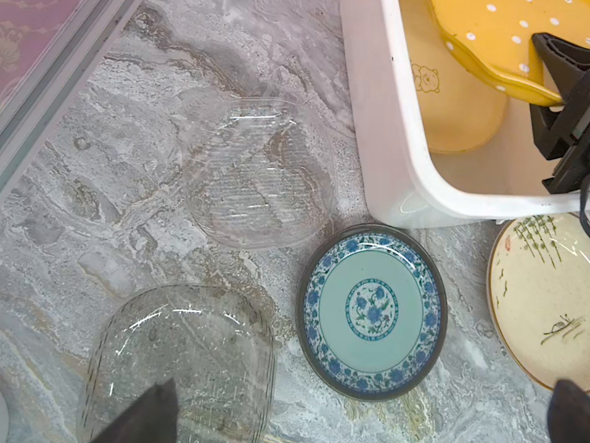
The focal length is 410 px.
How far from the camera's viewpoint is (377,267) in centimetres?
42.3

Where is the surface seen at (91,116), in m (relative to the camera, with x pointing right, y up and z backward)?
(-0.189, 0.096, -0.423)

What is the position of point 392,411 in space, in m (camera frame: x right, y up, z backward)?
(0.094, -0.164, -0.403)

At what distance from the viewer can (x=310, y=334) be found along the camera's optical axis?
0.401 m

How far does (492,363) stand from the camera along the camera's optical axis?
0.421 meters

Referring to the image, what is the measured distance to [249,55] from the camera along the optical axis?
1.494 feet

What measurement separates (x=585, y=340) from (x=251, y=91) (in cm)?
44.5

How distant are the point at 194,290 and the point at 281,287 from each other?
7.7 centimetres

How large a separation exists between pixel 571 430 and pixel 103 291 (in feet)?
1.250

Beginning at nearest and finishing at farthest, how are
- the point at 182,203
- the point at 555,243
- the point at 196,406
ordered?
the point at 196,406, the point at 182,203, the point at 555,243

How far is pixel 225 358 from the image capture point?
397 millimetres

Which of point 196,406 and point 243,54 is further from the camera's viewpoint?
point 243,54

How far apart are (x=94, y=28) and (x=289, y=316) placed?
0.347 meters

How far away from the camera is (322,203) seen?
43.3cm

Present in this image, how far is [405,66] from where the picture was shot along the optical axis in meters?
0.279

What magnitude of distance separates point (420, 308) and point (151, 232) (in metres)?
0.266

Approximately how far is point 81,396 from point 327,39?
1.296 feet

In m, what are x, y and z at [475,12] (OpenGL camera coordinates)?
(0.139, 0.151, -0.289)

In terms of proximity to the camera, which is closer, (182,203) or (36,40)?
(182,203)

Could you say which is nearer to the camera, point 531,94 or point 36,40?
point 531,94

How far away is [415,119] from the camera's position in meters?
0.274

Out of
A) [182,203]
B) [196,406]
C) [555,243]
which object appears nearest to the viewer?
[196,406]

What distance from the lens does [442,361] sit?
1.367 feet
